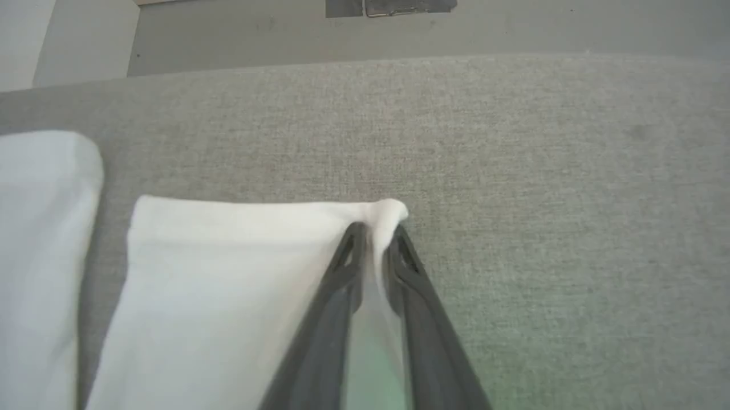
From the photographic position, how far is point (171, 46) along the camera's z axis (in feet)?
1.821

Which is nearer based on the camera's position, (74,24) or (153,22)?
(74,24)

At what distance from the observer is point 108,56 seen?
0.497 meters

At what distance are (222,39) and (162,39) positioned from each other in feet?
0.431

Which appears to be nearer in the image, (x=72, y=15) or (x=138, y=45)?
(x=72, y=15)

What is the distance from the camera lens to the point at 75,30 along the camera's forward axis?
1.422 feet

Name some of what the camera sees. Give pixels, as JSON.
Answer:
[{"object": "shirt", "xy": [227, 274]}]

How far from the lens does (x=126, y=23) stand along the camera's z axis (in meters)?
0.535

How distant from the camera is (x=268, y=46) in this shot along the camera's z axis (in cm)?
54.5

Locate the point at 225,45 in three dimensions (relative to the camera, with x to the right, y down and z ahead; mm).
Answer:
(-278, -318, 550)

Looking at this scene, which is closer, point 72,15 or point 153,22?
point 72,15

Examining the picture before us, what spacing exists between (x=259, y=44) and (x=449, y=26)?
0.373m

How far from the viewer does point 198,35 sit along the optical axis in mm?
557

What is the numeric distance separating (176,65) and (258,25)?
0.593ft

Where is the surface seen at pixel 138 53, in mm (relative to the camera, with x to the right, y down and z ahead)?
(-465, -311, 555)

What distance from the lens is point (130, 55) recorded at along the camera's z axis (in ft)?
1.796

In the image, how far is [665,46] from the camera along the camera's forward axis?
1.688 feet

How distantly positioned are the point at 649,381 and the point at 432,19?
62.1cm
